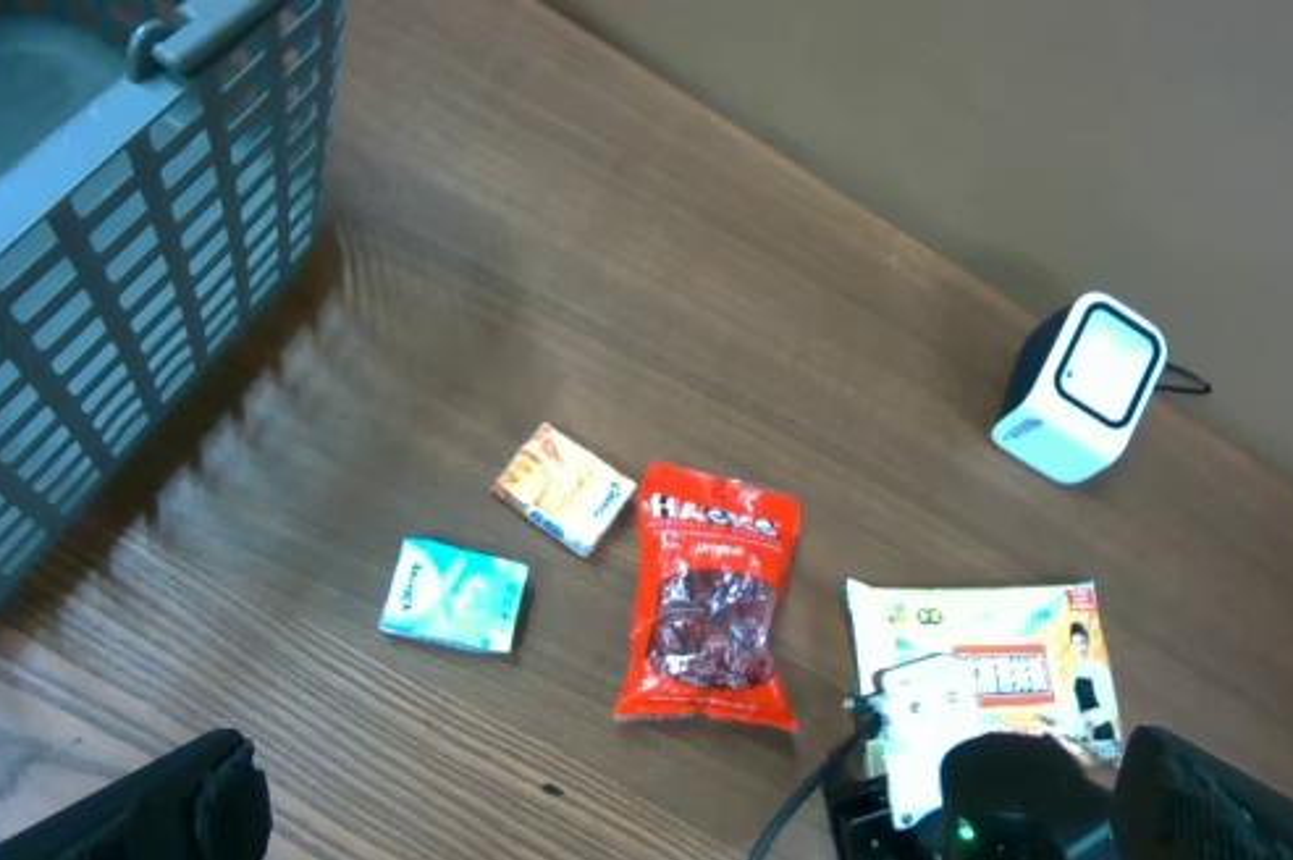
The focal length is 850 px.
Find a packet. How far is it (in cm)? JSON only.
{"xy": [717, 525], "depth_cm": 55.0}
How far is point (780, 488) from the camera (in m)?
0.60
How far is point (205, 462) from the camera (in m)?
0.49
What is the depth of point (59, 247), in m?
0.26
